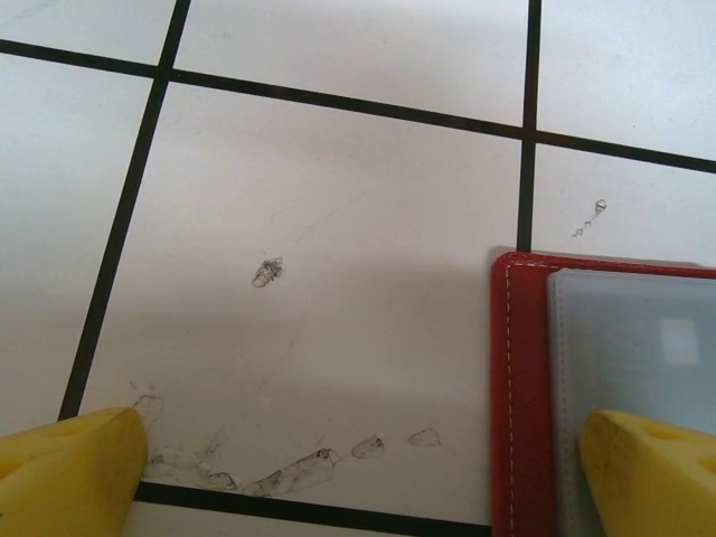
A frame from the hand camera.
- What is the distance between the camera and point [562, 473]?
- About 9.8 centimeters.
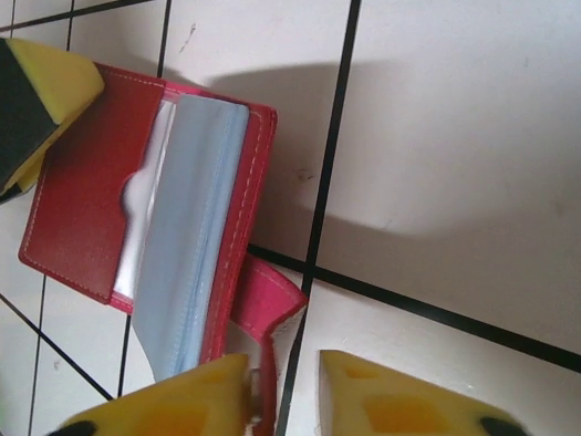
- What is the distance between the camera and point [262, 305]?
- About 12.9 centimeters.
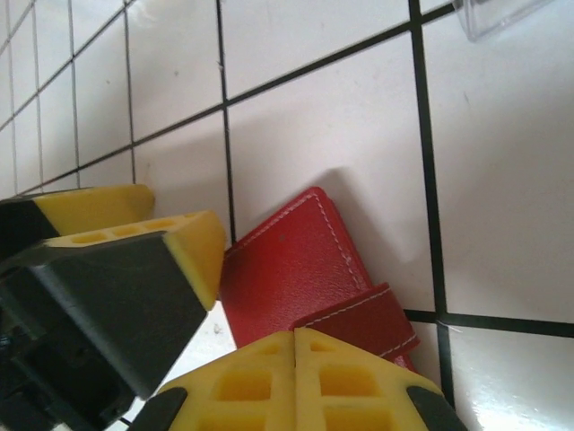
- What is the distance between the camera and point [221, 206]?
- About 18.7 centimeters.
